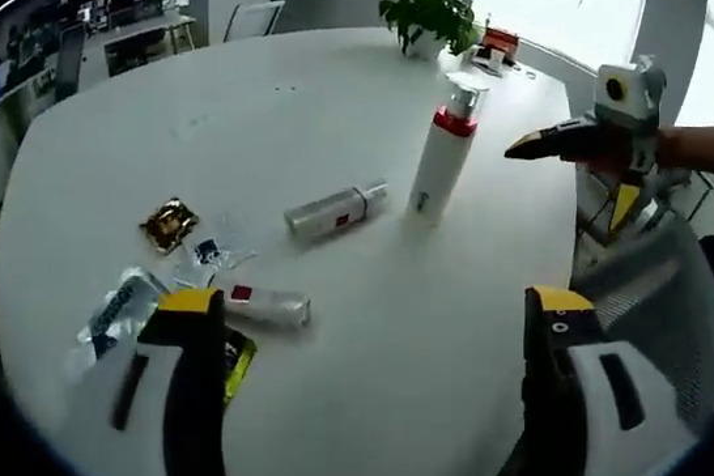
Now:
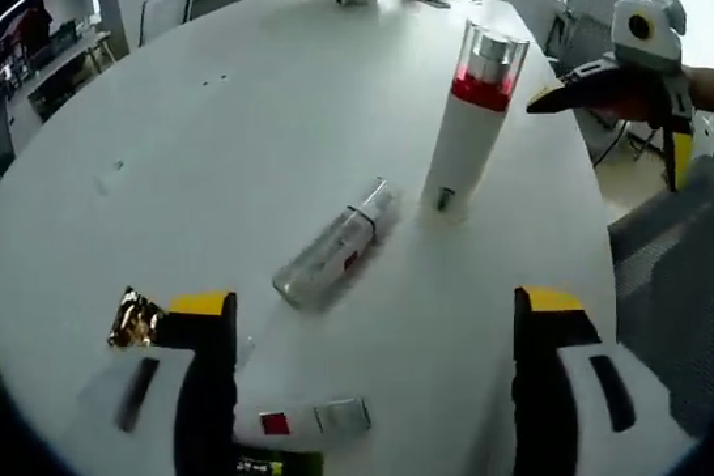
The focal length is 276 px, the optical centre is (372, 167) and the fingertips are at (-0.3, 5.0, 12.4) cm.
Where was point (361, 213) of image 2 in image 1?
[361, 194]
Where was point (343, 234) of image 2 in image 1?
[343, 202]
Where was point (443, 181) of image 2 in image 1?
[422, 187]
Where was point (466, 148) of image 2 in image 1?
[440, 164]
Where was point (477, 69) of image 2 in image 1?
[452, 108]
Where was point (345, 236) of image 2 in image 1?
[344, 203]
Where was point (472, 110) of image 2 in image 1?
[446, 135]
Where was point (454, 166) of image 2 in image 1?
[430, 177]
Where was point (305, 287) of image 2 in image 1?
[305, 221]
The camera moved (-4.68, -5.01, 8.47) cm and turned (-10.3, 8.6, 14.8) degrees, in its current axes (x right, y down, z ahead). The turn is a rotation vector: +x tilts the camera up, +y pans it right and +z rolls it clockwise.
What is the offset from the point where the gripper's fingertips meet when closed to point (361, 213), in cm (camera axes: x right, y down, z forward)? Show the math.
In image 1: (361, 194)
Lens distortion: small
Without the rotation = (361, 194) rotated by (10.3, -8.6, -14.8) degrees = (320, 152)
Parallax in y = 152 − 213 = -61 px
Pixels from centre = 152 − 167 = -15 px
Depth = (focal length × move down − pixels from centre × move ahead) / parallax = (276 × (-5.01) − (-15) × 8.47) / (-61) = (-1382.76 − (-127.05)) / (-61) = -1255.71 / (-61) = 20.6 cm
Right of the camera = (x − centre x) × depth / focal length = (361 − 372) × 20.6 / 276 = -0.8 cm
Down from the camera = (y − centre y) × depth / focal length = (213 − 167) × 20.6 / 276 = 3.4 cm
Offset = (right, down, depth) − fingertips = (-0.8, 3.4, 20.6) − (-0.3, 5.0, 12.4) = (-0.5, -1.6, 8.2) cm
Between the fingers? no
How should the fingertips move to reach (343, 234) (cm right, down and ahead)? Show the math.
In image 1: (343, 202)
Lens distortion: small
Without the rotation = (343, 202) rotated by (10.3, -8.6, -14.8) degrees = (305, 165)
Parallax in y = 165 − 234 = -69 px
Pixels from centre = 165 − 167 = -2 px
Depth = (focal length × move down − pixels from centre × move ahead) / parallax = (276 × (-5.01) − (-2) × 8.47) / (-69) = (-1382.76 − (-16.94)) / (-69) = -1365.82 / (-69) = 19.8 cm
Right of the camera = (x − centre x) × depth / focal length = (343 − 372) × 19.8 / 276 = -2.1 cm
Down from the camera = (y − centre y) × depth / focal length = (234 − 167) × 19.8 / 276 = 4.8 cm
Offset = (right, down, depth) − fingertips = (-2.1, 4.8, 19.8) − (-0.3, 5.0, 12.4) = (-1.8, -0.2, 7.4) cm
Between the fingers? no
